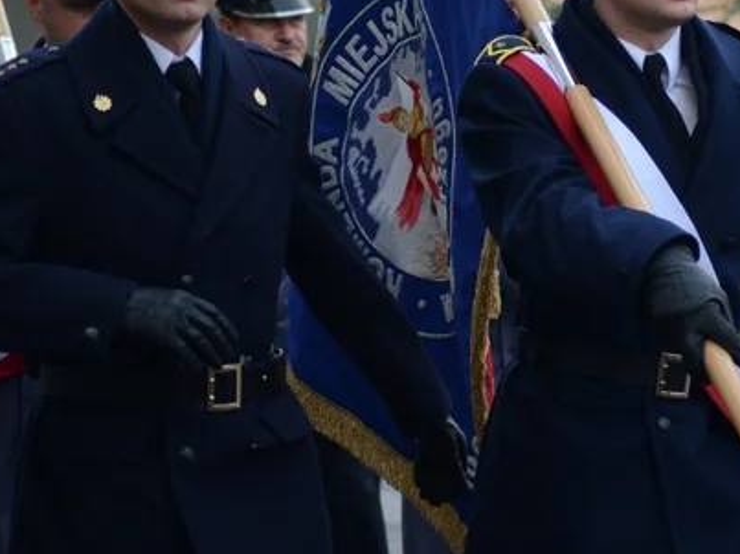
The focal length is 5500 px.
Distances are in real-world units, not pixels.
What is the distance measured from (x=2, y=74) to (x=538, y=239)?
1.20 metres

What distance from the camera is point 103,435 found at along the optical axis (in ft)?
32.8

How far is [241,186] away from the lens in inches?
402

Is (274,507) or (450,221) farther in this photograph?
(450,221)

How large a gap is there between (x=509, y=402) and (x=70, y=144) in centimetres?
93

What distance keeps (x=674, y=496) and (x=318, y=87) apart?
3046mm

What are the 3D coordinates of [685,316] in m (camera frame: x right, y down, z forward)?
(0.52, 0.07, 9.09)

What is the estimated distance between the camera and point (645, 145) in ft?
33.0

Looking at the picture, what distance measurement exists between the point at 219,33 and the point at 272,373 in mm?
705

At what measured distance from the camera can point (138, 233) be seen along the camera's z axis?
10.0 m

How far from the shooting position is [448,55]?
12177 millimetres

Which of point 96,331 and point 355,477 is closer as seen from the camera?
point 96,331

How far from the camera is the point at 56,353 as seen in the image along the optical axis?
32.1ft

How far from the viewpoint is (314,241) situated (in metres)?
10.7

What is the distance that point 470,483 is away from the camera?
12056 mm

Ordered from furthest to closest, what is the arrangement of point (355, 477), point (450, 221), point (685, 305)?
point (355, 477) → point (450, 221) → point (685, 305)

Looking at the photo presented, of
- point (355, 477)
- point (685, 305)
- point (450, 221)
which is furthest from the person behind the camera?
point (355, 477)

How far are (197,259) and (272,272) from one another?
30 centimetres

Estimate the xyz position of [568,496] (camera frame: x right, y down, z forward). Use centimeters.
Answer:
(35, 39, 977)

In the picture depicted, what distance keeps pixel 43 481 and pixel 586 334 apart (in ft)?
3.42

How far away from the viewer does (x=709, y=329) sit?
9.08m

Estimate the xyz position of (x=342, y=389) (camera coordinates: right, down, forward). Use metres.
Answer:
(-0.06, 0.25, 12.32)

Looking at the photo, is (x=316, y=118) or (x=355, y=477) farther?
(x=355, y=477)
